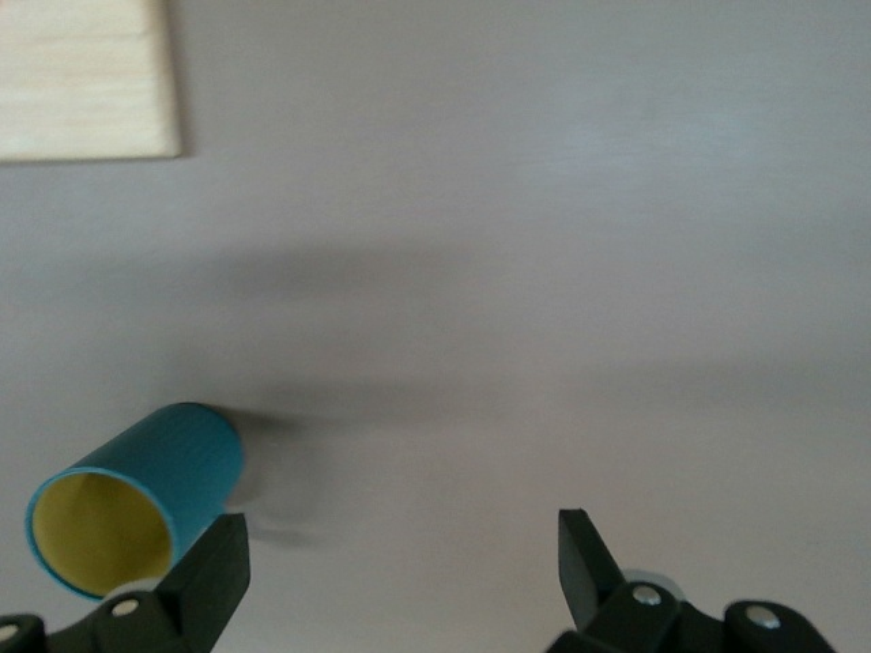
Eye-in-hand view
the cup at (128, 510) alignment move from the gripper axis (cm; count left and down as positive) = [18, 7]
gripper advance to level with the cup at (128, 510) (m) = 0.15
